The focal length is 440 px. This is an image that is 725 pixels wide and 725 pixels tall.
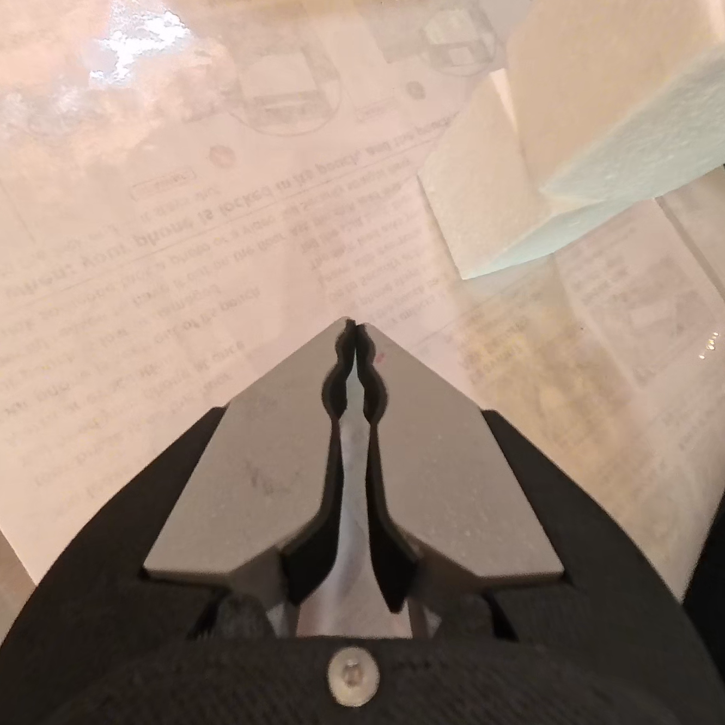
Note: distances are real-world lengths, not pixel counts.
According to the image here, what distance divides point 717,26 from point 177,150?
13.9 centimetres

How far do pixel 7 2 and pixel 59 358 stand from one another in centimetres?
10.9

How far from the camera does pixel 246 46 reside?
15.8 cm

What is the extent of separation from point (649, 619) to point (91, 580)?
0.254ft

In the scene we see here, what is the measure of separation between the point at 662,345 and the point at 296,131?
180 millimetres

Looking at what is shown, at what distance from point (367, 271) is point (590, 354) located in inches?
3.98

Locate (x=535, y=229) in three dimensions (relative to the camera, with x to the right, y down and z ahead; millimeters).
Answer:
(55, -42, 143)

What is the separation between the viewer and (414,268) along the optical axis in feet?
0.541

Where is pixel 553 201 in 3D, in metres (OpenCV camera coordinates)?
(0.057, -0.048, 0.133)

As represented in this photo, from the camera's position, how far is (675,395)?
196mm

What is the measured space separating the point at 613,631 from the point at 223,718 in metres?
0.049

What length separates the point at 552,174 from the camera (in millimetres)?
123

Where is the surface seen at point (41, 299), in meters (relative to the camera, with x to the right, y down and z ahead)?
(-0.090, -0.018, 0.122)

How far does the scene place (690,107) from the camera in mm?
100

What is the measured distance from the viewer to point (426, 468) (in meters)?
0.082

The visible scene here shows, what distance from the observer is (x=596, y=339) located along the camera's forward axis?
187mm

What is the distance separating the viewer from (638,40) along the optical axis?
3.79 inches

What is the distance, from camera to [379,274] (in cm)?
16.0
